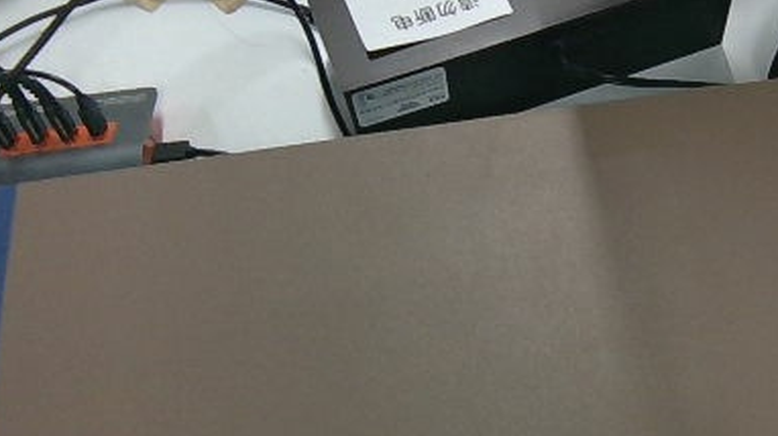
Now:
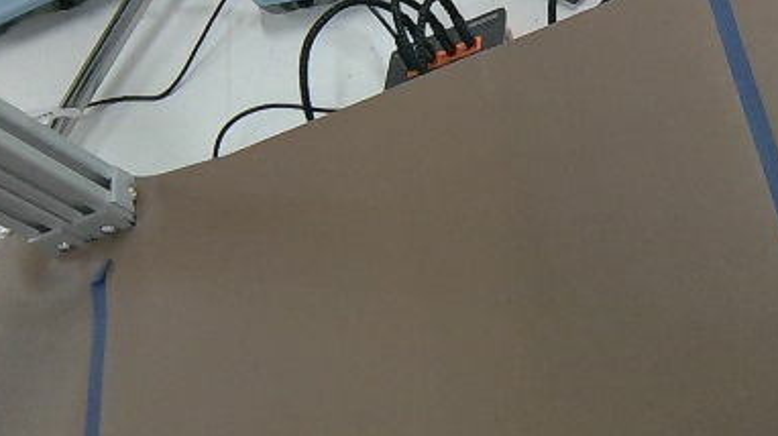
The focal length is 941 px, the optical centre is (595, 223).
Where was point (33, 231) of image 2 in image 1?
out of view
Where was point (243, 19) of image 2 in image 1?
out of view
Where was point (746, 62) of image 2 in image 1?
out of view
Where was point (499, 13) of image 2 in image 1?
out of view
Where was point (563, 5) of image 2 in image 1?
out of view
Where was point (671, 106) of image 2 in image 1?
out of view
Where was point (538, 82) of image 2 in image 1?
out of view
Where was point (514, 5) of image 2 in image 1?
out of view
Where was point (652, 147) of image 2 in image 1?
out of view
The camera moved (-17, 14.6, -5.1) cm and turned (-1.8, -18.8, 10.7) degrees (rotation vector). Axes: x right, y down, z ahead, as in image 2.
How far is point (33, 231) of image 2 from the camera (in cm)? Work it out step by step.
Match in image 1: out of view, so can't triangulate
Estimated depth ≈ 55.8 cm
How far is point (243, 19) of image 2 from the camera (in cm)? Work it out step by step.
Match in image 1: out of view, so can't triangulate
Estimated depth ≈ 78.6 cm
